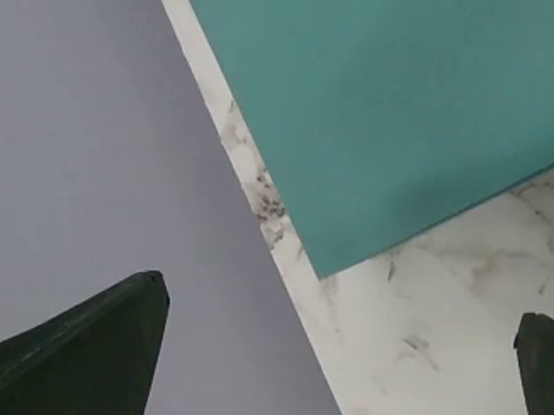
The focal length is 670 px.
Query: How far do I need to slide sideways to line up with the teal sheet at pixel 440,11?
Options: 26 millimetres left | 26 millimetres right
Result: 26 millimetres right
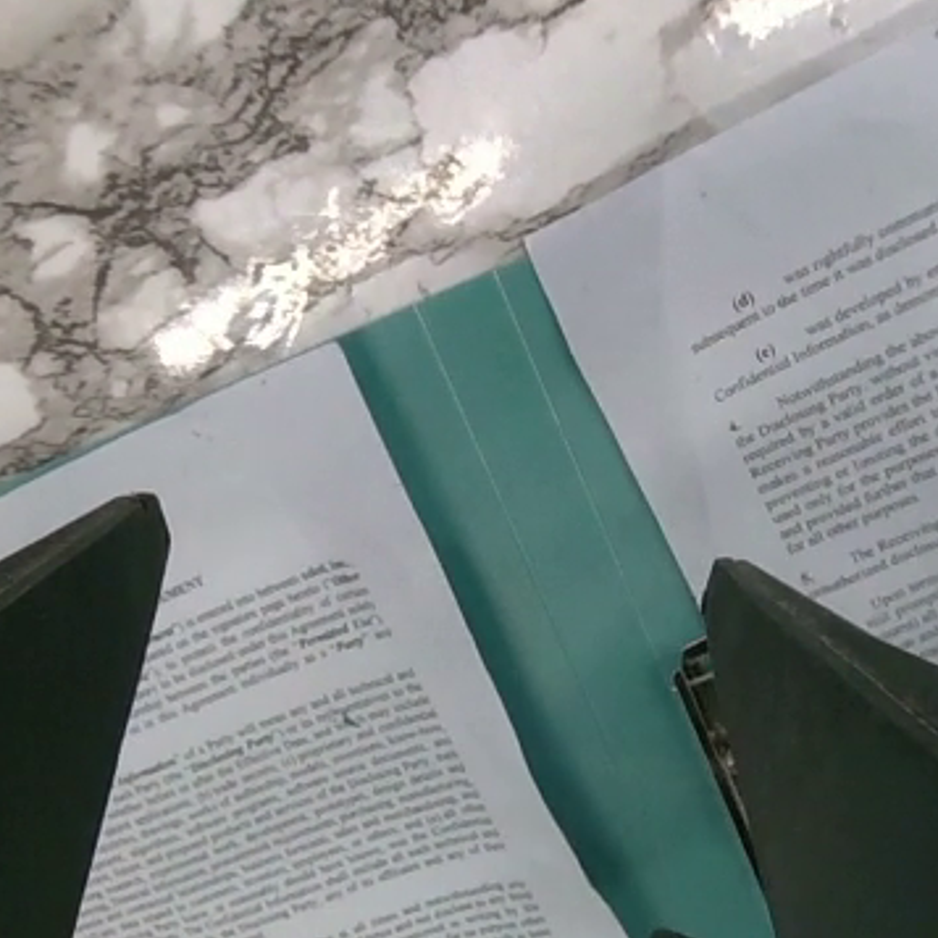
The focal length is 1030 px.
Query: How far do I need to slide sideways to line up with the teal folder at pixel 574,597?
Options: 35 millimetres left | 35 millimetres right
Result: 35 millimetres right
